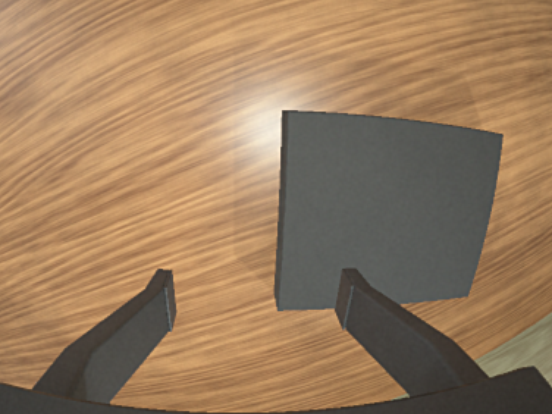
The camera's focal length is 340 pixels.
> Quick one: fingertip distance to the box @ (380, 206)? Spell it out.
Fourteen centimetres.
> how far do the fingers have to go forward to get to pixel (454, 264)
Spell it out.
Ten centimetres.
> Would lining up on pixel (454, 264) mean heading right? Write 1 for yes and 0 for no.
1
